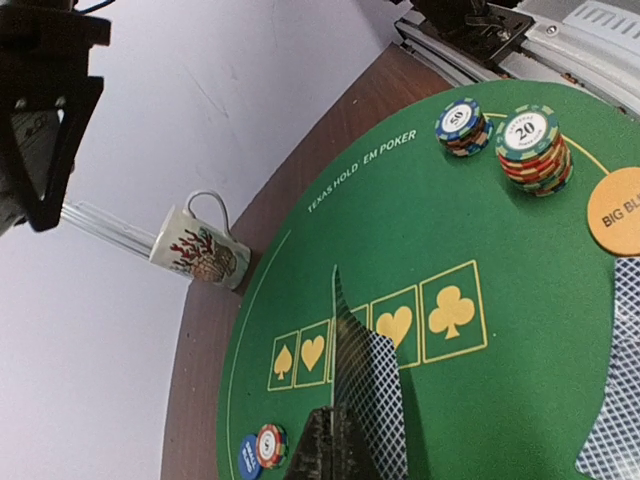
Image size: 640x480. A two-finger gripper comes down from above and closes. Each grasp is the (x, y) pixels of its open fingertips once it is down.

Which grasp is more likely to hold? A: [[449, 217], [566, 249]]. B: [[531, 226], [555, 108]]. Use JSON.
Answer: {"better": "B", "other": "misses"}

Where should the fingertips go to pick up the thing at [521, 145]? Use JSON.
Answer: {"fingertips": [[499, 188], [585, 133]]}

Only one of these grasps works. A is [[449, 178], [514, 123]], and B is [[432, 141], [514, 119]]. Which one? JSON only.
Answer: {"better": "B", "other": "slips"}

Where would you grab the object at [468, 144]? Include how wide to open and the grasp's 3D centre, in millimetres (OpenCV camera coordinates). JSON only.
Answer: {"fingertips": [[438, 160], [498, 108]], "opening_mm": 62, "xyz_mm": [104, -87, 229]}

